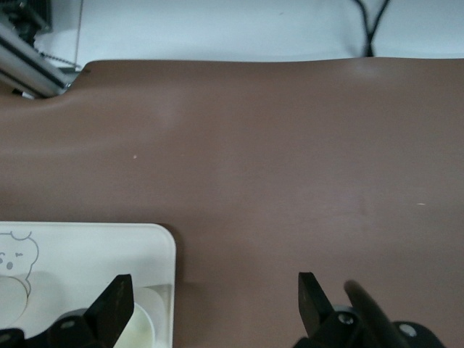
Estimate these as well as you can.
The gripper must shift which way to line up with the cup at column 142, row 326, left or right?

left

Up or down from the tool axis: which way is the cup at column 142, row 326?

down

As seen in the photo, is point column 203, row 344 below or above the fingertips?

below

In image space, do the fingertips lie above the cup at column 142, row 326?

yes

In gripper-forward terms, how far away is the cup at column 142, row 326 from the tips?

14.0 cm

